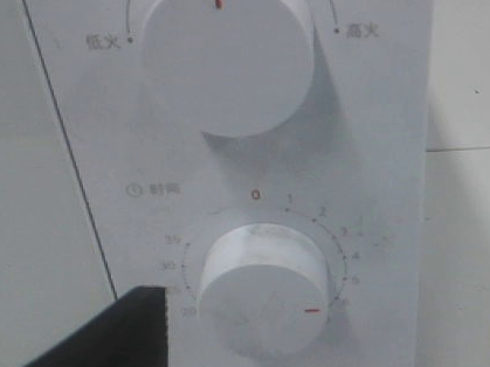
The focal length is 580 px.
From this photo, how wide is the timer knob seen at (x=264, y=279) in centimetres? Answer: 3.4 cm
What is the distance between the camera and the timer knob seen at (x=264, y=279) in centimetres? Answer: 15.7 cm
